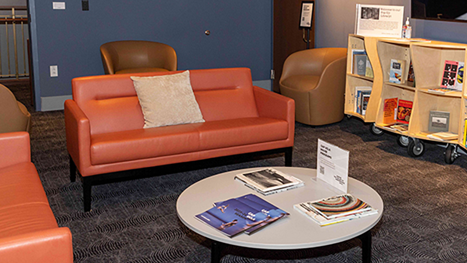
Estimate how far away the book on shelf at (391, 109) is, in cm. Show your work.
Endpoints: (391, 98), (389, 124)
Actual size ≈ 27.0 cm
Size in pixels = √((391 - 389)² + (124 - 98)²) = 26 px
Focal length ≈ 500 px
Depth = focal length × actual size / size in pixels = 500 × 27.0 / 26 = 519.2 cm
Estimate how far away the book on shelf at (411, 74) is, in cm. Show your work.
Endpoints: (410, 60), (413, 87)
Actual size ≈ 26.0 cm
Size in pixels = √((413 - 410)² + (87 - 60)²) = 27 px
Depth = focal length × actual size / size in pixels = 500 × 26.0 / 27 = 481.5 cm
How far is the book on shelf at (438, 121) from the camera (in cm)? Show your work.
Endpoints: (436, 110), (436, 132)
Actual size ≈ 20.5 cm
Size in pixels = 132 - 110 = 22 px
Depth = focal length × actual size / size in pixels = 500 × 20.5 / 22 = 465.9 cm
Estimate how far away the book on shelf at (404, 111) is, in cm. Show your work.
Endpoints: (406, 100), (402, 123)
Actual size ≈ 23.5 cm
Size in pixels = √((406 - 402)² + (123 - 100)²) = 23 px
Depth = focal length × actual size / size in pixels = 500 × 23.5 / 23 = 510.9 cm
